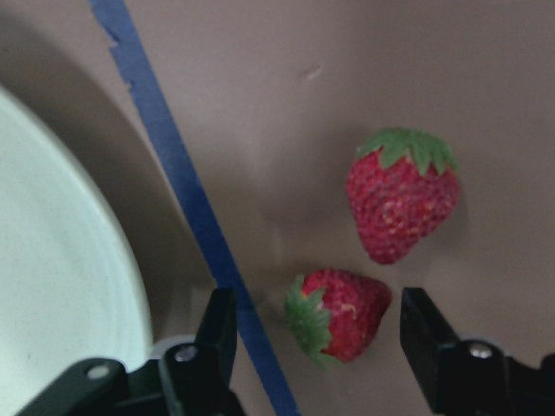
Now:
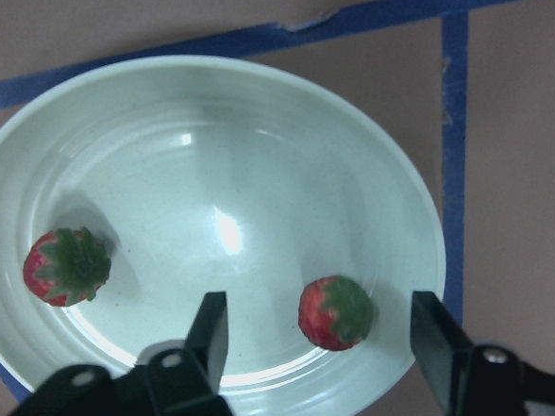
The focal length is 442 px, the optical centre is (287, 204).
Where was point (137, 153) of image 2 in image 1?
out of view
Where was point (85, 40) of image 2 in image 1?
out of view
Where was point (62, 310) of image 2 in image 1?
out of view
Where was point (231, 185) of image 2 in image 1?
out of view
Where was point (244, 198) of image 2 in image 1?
out of view
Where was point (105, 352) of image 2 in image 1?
out of view
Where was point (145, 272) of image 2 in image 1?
out of view
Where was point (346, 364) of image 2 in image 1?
hidden
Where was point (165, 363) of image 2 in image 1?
on the gripper
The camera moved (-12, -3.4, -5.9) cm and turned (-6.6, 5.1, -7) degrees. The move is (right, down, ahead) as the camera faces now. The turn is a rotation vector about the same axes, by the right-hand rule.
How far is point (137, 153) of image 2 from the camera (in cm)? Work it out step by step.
Match in image 1: out of view, so can't triangulate
Estimated depth: about 17.1 cm
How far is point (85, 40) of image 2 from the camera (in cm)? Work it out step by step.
Match in image 1: out of view, so can't triangulate
Estimated depth: about 15.6 cm
